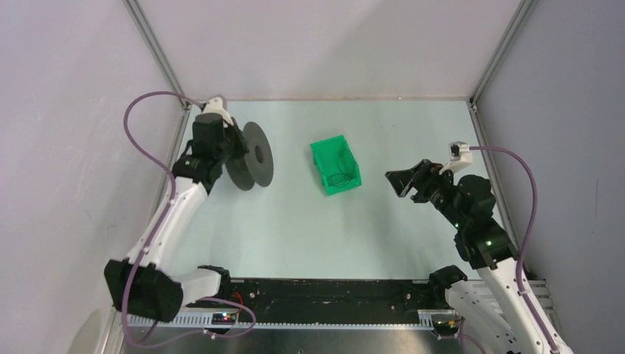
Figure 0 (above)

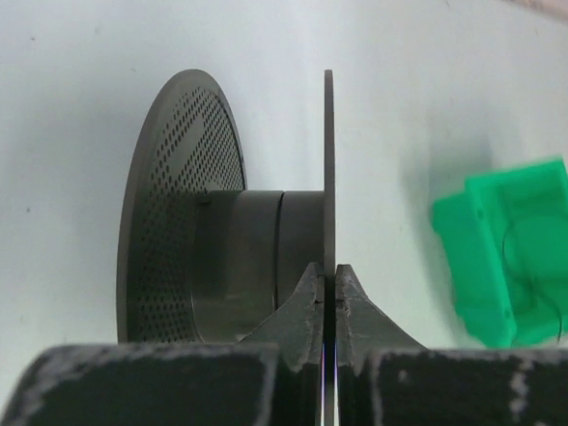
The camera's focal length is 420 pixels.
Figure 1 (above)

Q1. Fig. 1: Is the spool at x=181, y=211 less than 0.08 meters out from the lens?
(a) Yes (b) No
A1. b

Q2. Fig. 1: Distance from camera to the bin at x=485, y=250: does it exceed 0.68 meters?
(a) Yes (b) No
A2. b

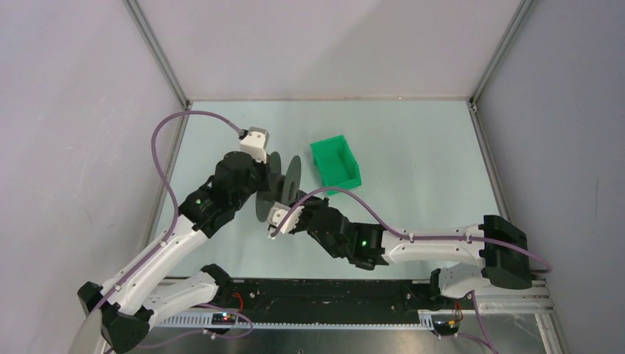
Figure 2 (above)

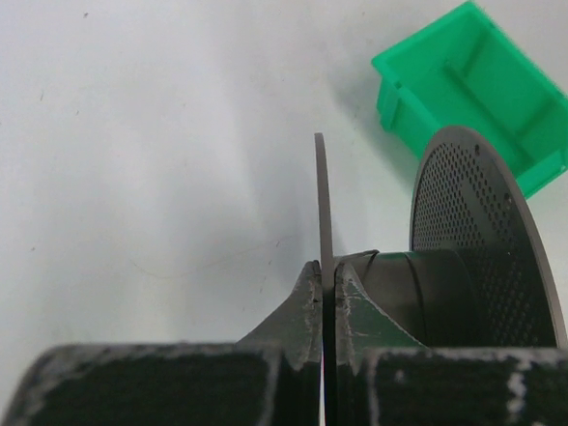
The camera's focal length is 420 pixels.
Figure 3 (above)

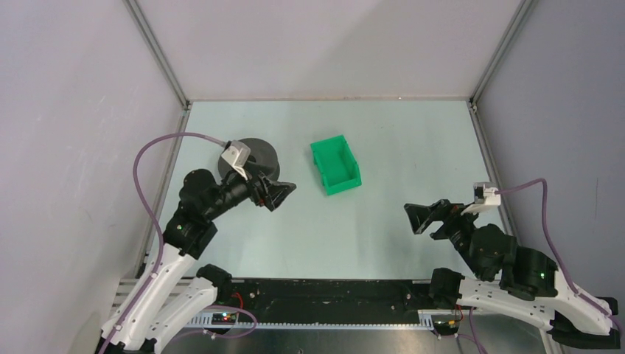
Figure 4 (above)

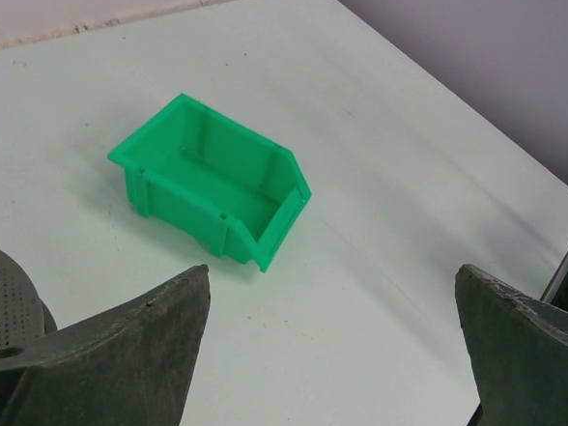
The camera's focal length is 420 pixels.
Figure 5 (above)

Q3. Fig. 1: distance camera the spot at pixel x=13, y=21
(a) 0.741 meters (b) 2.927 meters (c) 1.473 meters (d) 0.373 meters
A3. d

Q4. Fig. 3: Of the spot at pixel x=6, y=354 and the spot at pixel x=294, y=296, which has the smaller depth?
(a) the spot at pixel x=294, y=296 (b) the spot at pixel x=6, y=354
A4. a

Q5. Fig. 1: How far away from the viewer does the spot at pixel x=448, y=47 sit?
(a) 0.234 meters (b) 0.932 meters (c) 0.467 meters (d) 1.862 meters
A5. c

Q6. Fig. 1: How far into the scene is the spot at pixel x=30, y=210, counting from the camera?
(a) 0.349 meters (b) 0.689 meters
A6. a

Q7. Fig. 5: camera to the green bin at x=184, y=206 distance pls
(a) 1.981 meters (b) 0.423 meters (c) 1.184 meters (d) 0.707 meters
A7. b

